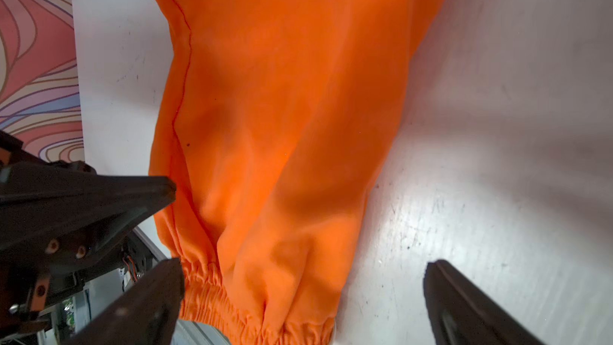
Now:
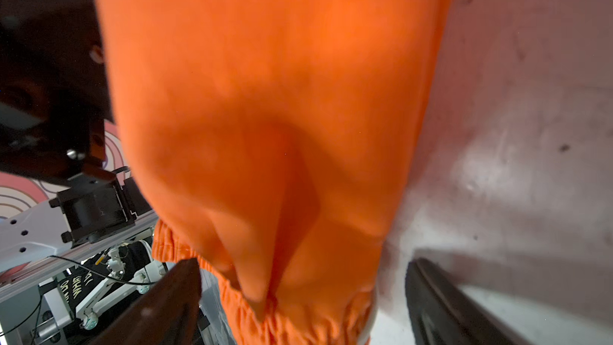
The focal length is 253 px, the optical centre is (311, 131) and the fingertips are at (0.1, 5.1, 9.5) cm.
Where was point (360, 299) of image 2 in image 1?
[329, 322]
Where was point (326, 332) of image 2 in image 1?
[312, 340]
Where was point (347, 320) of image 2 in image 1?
[322, 334]
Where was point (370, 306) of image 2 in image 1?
[332, 330]
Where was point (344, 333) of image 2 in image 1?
[320, 342]
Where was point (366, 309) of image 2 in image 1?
[330, 334]
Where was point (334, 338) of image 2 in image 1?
out of view
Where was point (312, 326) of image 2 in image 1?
[305, 337]
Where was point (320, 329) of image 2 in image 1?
[309, 339]
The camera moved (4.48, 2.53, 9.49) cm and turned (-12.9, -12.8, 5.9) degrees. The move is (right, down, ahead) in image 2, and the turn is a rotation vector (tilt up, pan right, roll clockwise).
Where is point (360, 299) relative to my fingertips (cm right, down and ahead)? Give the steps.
Same point in image 1: (329, 322)
Lens distortion: small, but non-square pixels can throw off triangulation
Depth ~ 9.1 cm
Right of the camera ~ 1.8 cm
Down from the camera ~ 5.7 cm
Offset = (right, down, depth) - fingertips = (1.8, 5.7, 9.1) - (0.1, 5.1, 9.5) = (1.7, 0.6, -0.4) cm
Between the fingers? yes
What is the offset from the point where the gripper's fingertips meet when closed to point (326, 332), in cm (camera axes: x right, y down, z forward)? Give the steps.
Same point in image 1: (312, 340)
Lens distortion: small, but non-square pixels can throw off triangulation
Depth ~ 9.0 cm
Right of the camera ~ 0.5 cm
Down from the camera ~ 6.7 cm
Offset = (right, down, depth) - fingertips = (0.5, 6.7, 9.0) - (0.1, 5.1, 9.5) = (0.4, 1.6, -0.5) cm
Between the fingers? maybe
